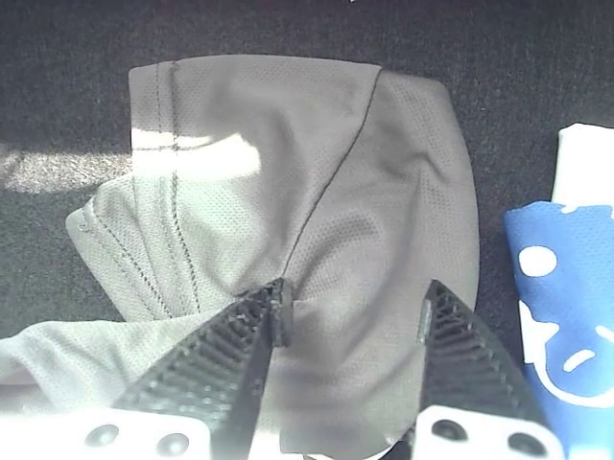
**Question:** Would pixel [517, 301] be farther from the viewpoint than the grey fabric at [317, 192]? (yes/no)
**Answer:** Yes

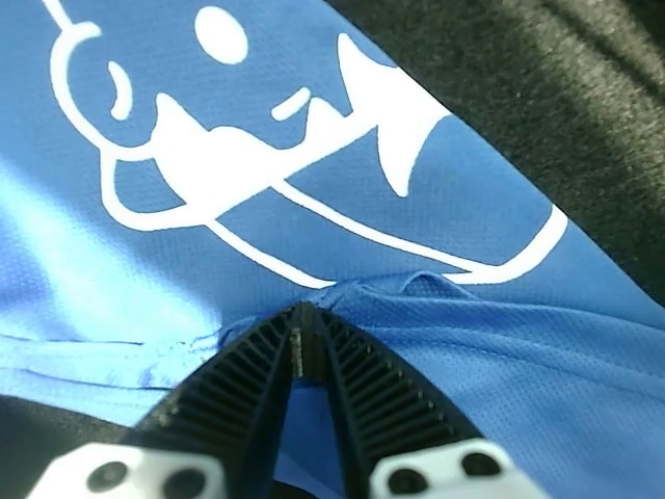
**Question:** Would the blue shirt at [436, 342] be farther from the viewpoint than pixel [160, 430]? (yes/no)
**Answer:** Yes

